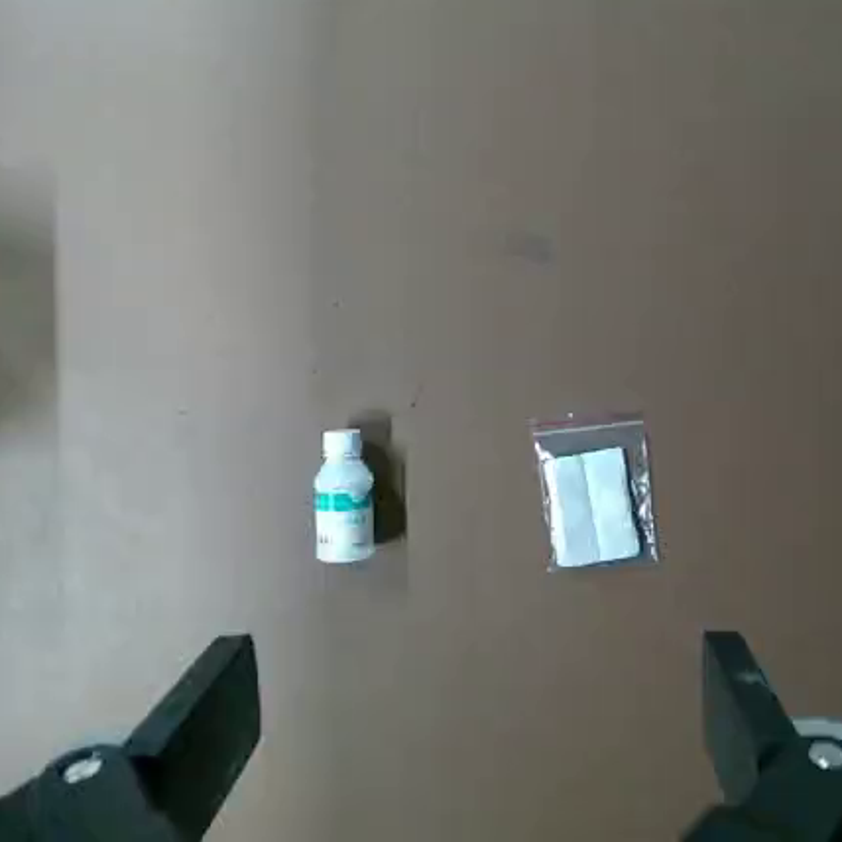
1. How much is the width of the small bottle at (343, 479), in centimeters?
4.3 cm
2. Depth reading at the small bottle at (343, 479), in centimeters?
58.3 cm
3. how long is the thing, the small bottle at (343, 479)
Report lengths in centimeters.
10.0 cm
